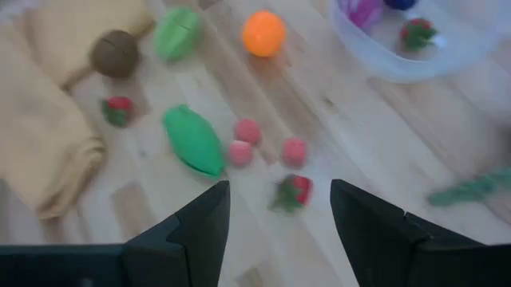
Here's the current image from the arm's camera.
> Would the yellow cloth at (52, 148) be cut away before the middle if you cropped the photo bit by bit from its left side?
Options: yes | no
yes
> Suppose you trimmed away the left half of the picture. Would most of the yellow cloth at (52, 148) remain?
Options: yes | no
no
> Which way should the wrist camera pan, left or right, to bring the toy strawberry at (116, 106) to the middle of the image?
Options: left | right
left
